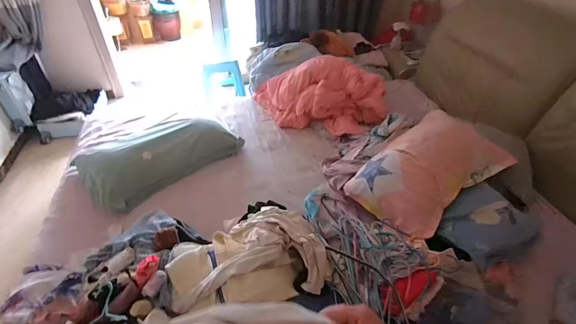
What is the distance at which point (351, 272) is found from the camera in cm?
115.9

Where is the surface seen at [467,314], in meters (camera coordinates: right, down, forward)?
(0.591, 0.501, 1.065)

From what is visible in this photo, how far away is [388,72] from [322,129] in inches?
50.52

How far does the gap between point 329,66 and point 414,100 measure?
0.757 metres

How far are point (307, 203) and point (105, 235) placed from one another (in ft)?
2.764

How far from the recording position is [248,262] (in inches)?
39.35

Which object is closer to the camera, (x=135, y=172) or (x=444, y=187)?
(x=444, y=187)

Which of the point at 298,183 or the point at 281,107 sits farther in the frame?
the point at 281,107

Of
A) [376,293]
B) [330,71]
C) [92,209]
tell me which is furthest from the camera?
[330,71]

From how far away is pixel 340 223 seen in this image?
4.357ft

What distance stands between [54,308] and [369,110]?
1.618m

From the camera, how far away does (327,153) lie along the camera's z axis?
1.726 m

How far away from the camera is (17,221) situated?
2023mm

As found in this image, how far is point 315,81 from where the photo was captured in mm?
1787

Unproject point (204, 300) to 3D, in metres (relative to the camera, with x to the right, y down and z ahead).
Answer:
(-0.247, 0.410, 0.961)

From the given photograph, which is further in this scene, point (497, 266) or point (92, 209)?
point (92, 209)

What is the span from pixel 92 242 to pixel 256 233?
2.346 feet

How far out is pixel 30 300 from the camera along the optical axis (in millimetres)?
1052

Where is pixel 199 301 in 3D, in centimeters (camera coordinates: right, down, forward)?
(-26.2, 41.5, 96.1)

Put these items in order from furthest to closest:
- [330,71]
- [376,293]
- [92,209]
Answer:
1. [330,71]
2. [92,209]
3. [376,293]

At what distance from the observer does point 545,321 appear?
116.3 cm

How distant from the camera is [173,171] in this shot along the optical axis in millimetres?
1539

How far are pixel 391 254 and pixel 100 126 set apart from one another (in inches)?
65.29
